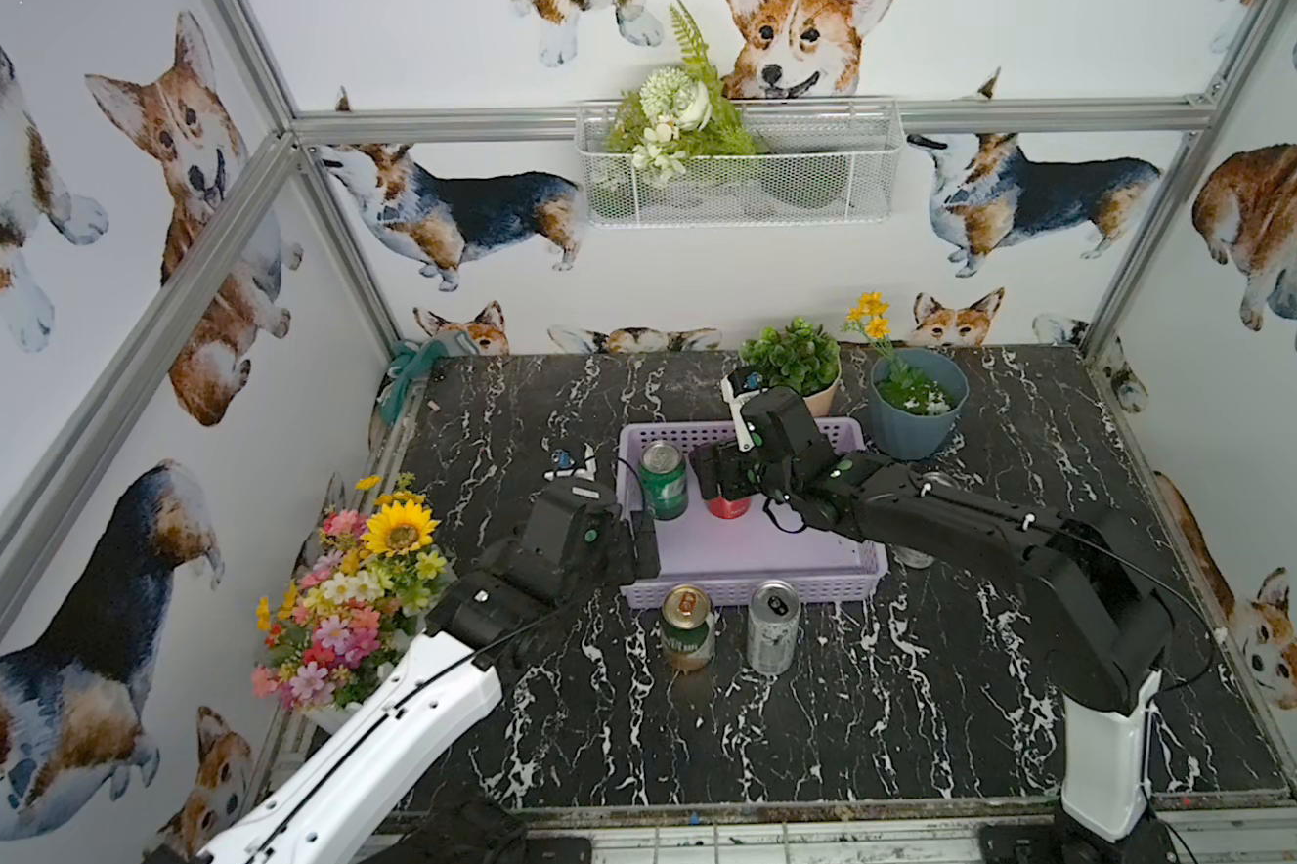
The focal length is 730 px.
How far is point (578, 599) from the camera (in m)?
0.60
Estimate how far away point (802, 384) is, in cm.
104.2
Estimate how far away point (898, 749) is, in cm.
83.7
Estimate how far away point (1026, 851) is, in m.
0.76
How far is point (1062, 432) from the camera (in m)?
1.14
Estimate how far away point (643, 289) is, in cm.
117.3
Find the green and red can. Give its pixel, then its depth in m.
(686, 623), 0.824 m
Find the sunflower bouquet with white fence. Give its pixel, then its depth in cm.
(371, 583), 77.9 cm
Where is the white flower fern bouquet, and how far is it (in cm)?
(677, 114), 79.6 cm
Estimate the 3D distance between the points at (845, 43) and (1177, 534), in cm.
83.5
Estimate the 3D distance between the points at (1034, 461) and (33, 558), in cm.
113.5
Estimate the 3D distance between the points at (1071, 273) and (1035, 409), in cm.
22.4
